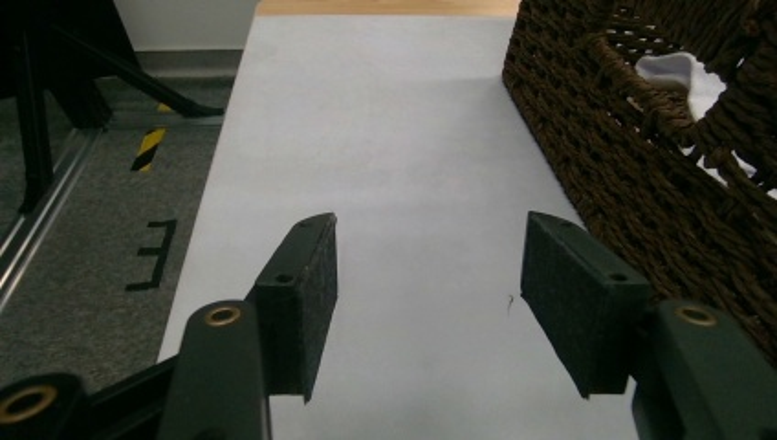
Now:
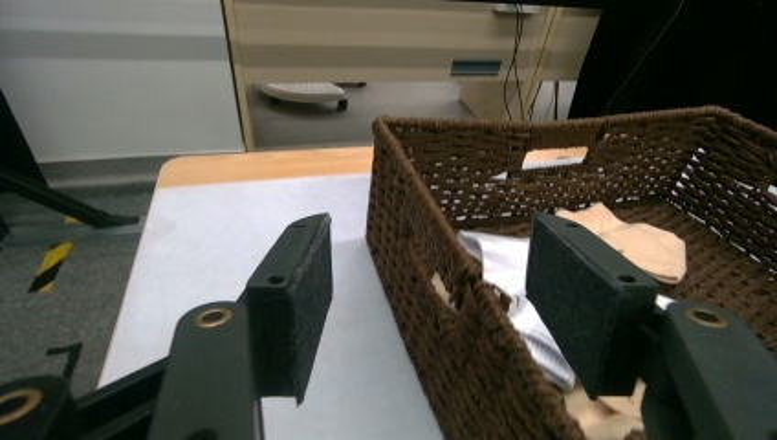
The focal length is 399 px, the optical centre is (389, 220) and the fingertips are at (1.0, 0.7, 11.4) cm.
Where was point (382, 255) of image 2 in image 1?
[531, 84]
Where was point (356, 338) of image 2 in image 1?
[496, 174]
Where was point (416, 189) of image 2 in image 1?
out of view
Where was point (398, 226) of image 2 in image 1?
[580, 20]
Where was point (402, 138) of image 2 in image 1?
out of view
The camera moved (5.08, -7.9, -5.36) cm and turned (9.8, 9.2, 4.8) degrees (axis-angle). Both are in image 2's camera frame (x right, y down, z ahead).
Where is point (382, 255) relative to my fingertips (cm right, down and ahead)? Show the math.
Same point in image 1: (531, 84)
Lens distortion: small
Corrected for the turn = (531, 84) rotated by (-9.8, -9.2, -4.8) degrees = (450, 153)
Parallax in y = 153 - 255 = -102 px
Pixels from centre = 153 - 220 = -67 px
Depth = (focal length * move down - pixels from centre * move ahead) / parallax = (399 * (-7.9) - (-67) * (-5.36)) / (-102) = (-3152.1 - 359.12) / (-102) = -3511.22 / (-102) = 34.4 cm
Right of the camera = (x - centre x) * depth / focal length = (382 - 389) * 34.4 / 399 = -0.6 cm
Down from the camera = (y - centre y) * depth / focal length = (255 - 220) * 34.4 / 399 = 3.0 cm
From the fingertips = (right, down, depth) - fingertips = (-0.6, 3.0, 34.4) - (1.0, 0.7, 11.4) = (-1.6, 2.3, 23.0) cm
Would closing now pinch that exact spot? no
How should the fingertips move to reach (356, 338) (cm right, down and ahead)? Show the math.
Same point in image 1: (496, 174)
Lens distortion: small
Corrected for the turn = (496, 174) rotated by (-9.8, -9.2, -4.8) degrees = (428, 237)
Parallax in y = 237 - 338 = -101 px
Pixels from centre = 237 - 220 = 17 px
Depth = (focal length * move down - pixels from centre * move ahead) / parallax = (399 * (-7.9) - 17 * (-5.36)) / (-101) = (-3152.1 - (-91.12)) / (-101) = -3060.98 / (-101) = 30.3 cm
Right of the camera = (x - centre x) * depth / focal length = (356 - 389) * 30.3 / 399 = -2.5 cm
Down from the camera = (y - centre y) * depth / focal length = (338 - 220) * 30.3 / 399 = 9.0 cm
From the fingertips = (right, down, depth) - fingertips = (-2.5, 9.0, 30.3) - (1.0, 0.7, 11.4) = (-3.5, 8.3, 18.9) cm
Would closing now pinch that exact spot? no
